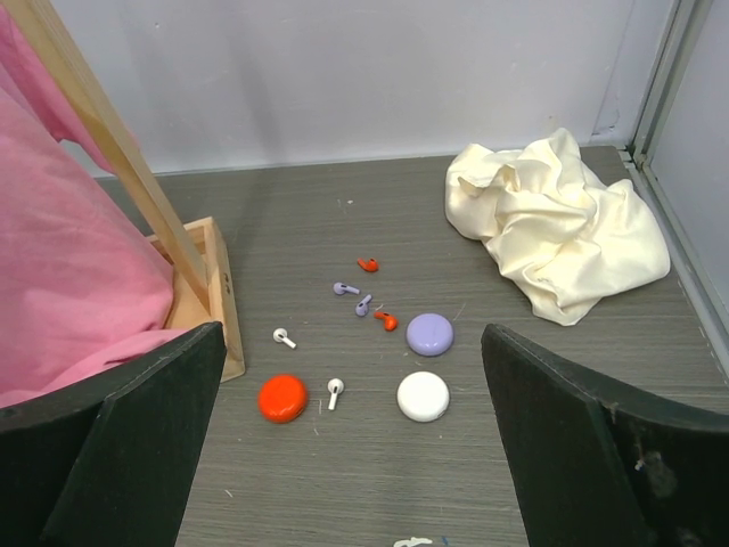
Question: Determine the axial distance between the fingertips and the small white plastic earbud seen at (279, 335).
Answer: 197 mm.

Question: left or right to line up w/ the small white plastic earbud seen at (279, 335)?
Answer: Left.

